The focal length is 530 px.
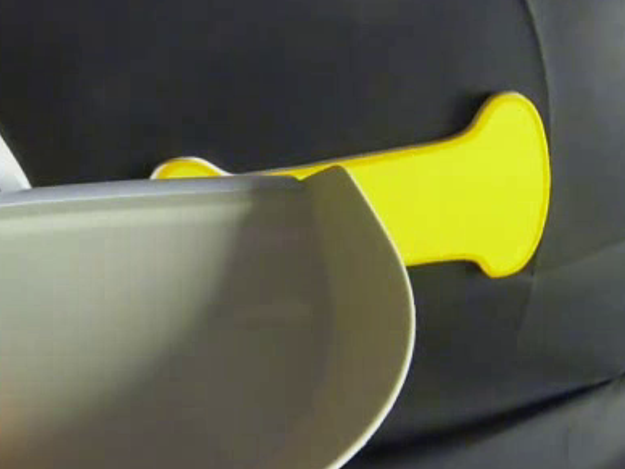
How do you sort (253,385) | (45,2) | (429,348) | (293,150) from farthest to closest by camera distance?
(429,348) > (293,150) > (45,2) > (253,385)

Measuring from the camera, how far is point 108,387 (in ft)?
0.48

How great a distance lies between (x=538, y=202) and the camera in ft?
1.27

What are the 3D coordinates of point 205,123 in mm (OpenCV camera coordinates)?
(-66, -84, 332)

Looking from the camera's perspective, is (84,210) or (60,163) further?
(60,163)

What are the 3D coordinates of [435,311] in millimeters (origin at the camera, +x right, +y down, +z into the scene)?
(111, 70, 440)

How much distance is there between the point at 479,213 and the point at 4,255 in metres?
0.33

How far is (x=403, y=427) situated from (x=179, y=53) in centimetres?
44.8

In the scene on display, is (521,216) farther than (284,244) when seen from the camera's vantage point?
Yes

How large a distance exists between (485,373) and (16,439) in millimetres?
459

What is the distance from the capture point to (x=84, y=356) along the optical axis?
0.490 ft

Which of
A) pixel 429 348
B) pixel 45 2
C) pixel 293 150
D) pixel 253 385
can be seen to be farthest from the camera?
pixel 429 348

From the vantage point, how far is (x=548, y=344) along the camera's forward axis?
1.562 feet

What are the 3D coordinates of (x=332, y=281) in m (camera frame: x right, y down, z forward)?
(0.008, 0.019, 0.186)

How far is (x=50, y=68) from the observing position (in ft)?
0.95

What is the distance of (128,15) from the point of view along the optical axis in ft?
0.92

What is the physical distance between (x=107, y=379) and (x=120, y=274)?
43mm

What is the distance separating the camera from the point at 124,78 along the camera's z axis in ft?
1.00

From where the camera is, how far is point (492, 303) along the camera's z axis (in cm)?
43.9

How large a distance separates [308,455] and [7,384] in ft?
0.33

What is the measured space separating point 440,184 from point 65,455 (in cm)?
31.5

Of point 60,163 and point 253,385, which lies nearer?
point 253,385

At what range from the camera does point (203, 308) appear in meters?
0.17
